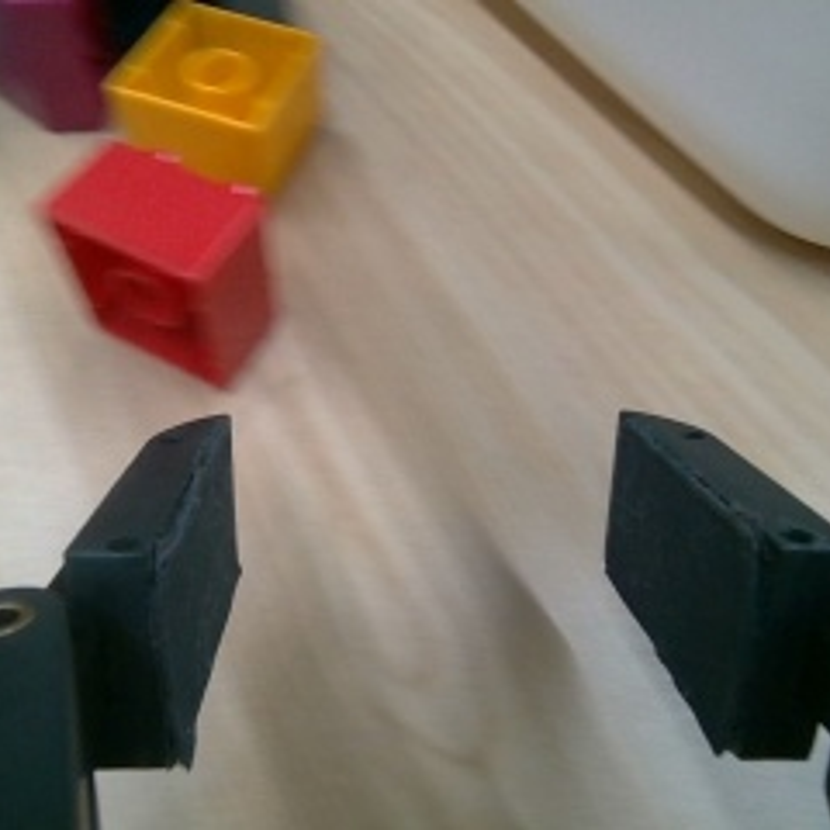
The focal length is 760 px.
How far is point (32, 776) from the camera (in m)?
0.048
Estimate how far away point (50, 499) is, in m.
0.128
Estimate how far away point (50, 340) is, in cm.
14.4
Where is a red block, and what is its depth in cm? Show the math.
Pixel: (157, 229)
Edge pixels: (50, 198), (271, 305)
Apparent size = sqrt((271 - 50)^2 + (305 - 198)^2) = 246 px
Real size: about 4.1 cm
Distance = focal length * real size / apparent size = 760 * 4.1 / 246 = 12.7 cm
